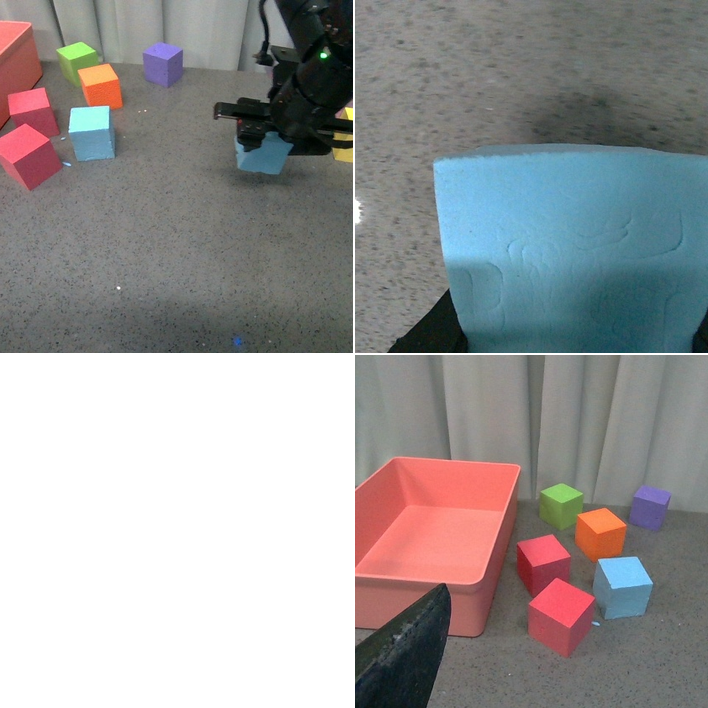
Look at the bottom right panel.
The resting blue block seen at 624,587 has a depth from the camera of 0.420 metres.
Pixel 592,447 appears at a camera distance of 0.683 metres.
The nearer to the camera, of pixel 572,455 and pixel 567,668, is pixel 567,668.
distance from pixel 479,685 to the resting blue block seen at 624,587 is roughly 0.208 metres
